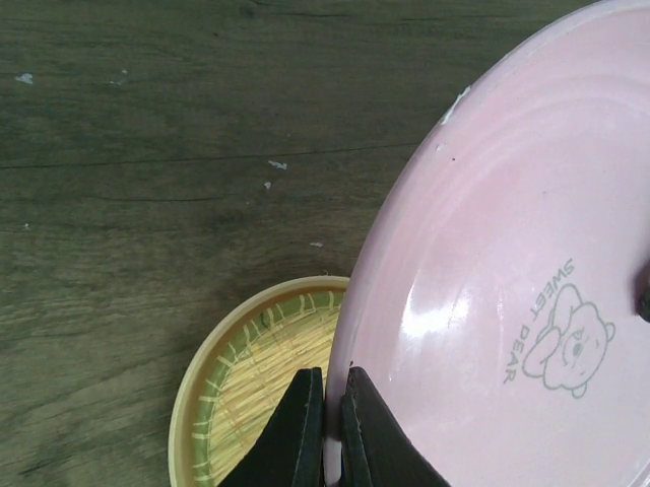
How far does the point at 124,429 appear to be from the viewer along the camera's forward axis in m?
0.24

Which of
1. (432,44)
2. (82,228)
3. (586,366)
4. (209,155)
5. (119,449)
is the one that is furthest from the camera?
(432,44)

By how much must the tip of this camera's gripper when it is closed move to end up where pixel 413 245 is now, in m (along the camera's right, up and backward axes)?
(0.021, 0.035, -0.006)

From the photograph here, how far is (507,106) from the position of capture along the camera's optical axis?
0.10 m

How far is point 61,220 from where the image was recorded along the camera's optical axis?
0.26 meters

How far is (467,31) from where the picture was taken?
42.1cm

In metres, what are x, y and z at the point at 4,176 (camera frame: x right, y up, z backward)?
(-0.212, 0.046, -0.257)

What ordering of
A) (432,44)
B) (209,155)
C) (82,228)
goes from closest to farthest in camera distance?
(82,228) → (209,155) → (432,44)

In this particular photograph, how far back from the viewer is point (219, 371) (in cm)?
24.5

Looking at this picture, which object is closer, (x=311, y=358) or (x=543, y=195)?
(x=543, y=195)

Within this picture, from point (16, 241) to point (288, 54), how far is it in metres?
0.25

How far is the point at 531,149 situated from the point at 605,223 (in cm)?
4.5

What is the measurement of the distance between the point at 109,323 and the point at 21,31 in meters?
0.22

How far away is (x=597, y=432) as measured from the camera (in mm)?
147

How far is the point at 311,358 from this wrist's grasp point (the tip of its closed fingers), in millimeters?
185

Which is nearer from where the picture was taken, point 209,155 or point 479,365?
point 479,365

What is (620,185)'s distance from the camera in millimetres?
130

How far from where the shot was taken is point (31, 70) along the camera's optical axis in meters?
0.28

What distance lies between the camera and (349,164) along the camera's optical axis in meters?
0.34

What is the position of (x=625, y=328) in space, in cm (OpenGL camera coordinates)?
(10.9, -3.0, -14.4)

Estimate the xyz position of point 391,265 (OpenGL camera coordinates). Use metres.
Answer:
(0.015, -0.005, -0.098)

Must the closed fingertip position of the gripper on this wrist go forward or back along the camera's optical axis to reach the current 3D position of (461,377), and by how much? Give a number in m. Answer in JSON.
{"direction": "forward", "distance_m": 0.022}

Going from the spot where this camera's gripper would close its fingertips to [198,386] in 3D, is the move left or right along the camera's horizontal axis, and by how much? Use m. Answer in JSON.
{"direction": "left", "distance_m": 0.079}

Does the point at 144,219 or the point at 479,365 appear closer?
the point at 479,365

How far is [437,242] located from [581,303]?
6.6 centimetres

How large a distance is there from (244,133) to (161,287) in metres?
0.14

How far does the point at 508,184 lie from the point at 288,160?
233 mm
